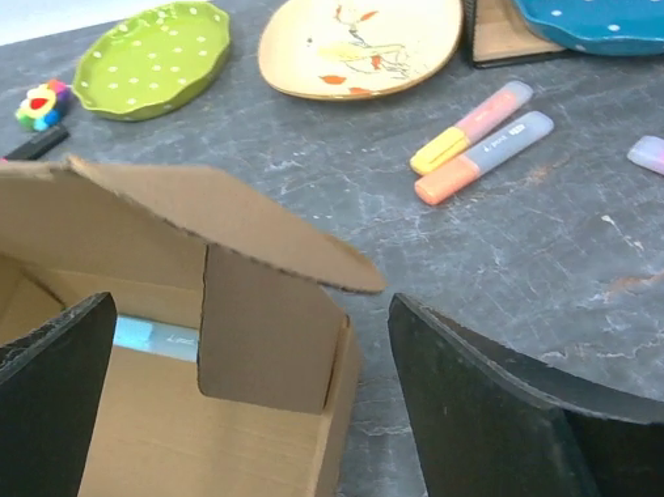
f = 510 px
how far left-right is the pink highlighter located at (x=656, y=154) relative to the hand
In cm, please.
27.4 cm to the right

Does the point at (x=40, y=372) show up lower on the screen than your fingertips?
yes

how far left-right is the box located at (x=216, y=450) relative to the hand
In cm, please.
2.4 cm to the left

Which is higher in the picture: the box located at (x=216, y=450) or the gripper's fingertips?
the gripper's fingertips

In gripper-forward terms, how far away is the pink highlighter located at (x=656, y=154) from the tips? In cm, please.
about 18.2 cm

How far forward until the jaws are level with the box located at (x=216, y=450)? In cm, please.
about 2.7 cm

